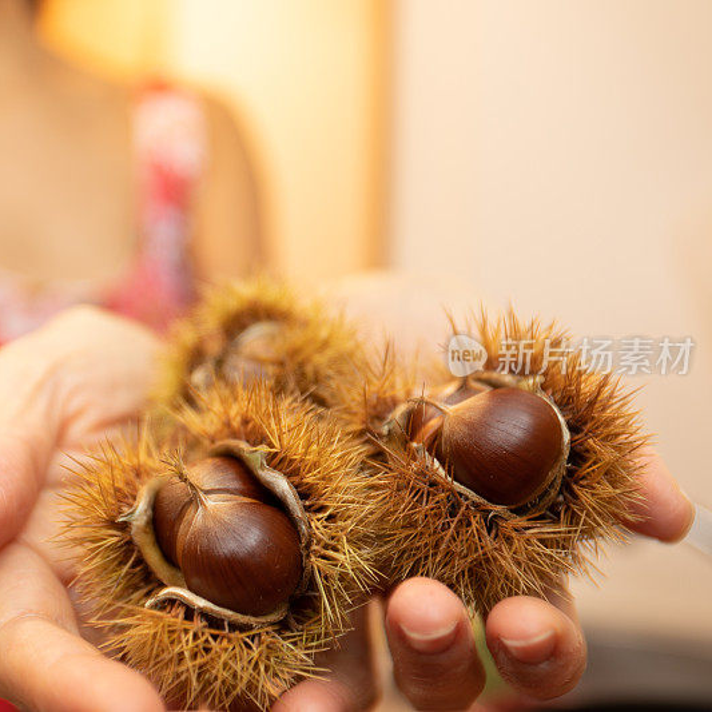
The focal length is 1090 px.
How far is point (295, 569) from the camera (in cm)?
22.2
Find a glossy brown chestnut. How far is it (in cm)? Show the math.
Pixel: (229, 537)
Opposite edges: (179, 478), (282, 603)
Size in the image = √((282 − 179)² + (603 − 478)²) = 162 px
Real size ≈ 3.2 cm
Depth = focal length × real size / size in the image = 1090 × 3.2 / 162 = 21.5 cm
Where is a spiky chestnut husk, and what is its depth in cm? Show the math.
Pixel: (193, 631)
Opposite edges: (136, 668), (329, 420)
Size in the image = √((329 − 136)² + (668 − 420)²) = 314 px
Real size ≈ 6.5 cm
Depth = focal length × real size / size in the image = 1090 × 6.5 / 314 = 22.6 cm
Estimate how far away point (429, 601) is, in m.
0.208
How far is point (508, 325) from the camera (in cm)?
22.4
